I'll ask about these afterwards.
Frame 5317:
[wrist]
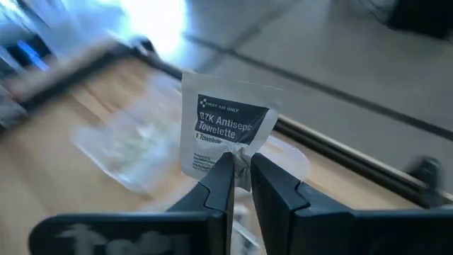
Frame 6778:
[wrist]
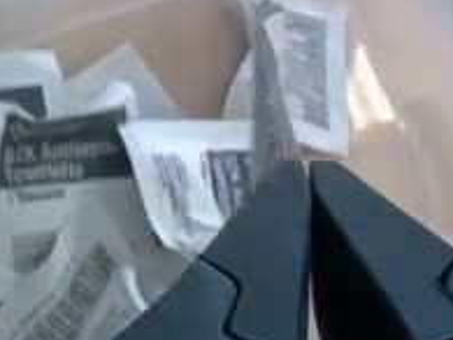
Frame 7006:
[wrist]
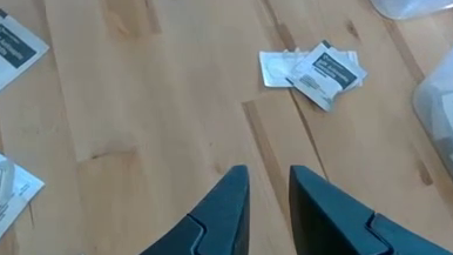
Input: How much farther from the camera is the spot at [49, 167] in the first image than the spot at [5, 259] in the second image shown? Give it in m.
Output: 0.24 m.
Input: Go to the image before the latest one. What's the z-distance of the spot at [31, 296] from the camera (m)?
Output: ~0.19 m.
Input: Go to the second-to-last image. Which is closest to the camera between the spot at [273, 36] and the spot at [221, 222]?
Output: The spot at [221, 222].
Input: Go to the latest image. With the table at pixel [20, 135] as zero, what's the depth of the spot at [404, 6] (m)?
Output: ~0.07 m.
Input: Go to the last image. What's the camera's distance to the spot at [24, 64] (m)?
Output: ~0.30 m.
